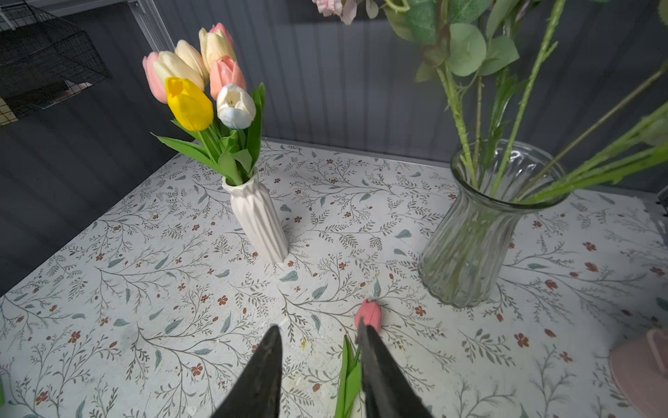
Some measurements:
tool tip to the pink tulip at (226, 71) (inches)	8.6
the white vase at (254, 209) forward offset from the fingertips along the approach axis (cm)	24.2
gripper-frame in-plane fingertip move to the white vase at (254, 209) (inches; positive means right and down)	[-4.1, 2.8]
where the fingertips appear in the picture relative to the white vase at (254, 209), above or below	below
